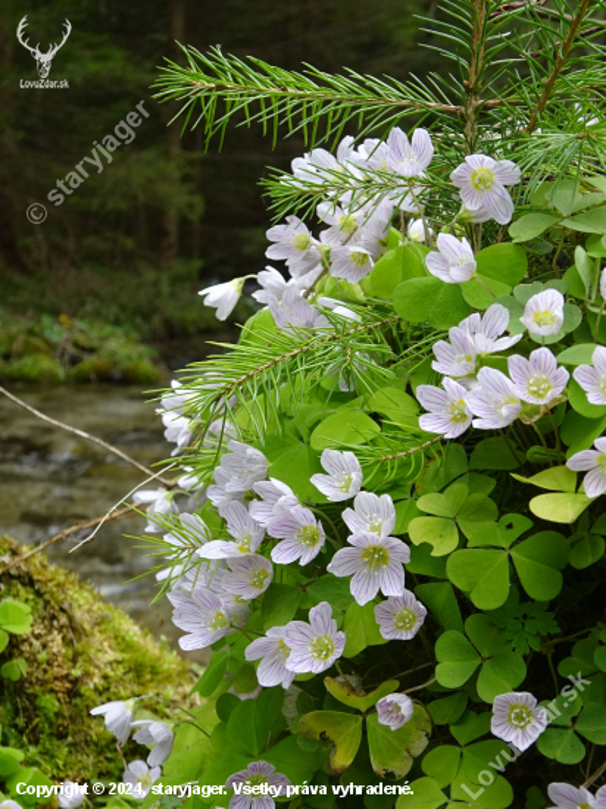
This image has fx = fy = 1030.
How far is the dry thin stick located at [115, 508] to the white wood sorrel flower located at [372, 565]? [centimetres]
The distance is about 11.3 centimetres.
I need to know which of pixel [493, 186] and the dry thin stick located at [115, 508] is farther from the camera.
the dry thin stick located at [115, 508]
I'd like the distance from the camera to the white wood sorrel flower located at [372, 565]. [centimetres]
Depth: 26.3 centimetres.
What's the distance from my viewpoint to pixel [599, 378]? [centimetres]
Around 24.5 centimetres.
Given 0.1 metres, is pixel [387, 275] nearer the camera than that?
No
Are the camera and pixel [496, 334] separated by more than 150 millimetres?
Yes
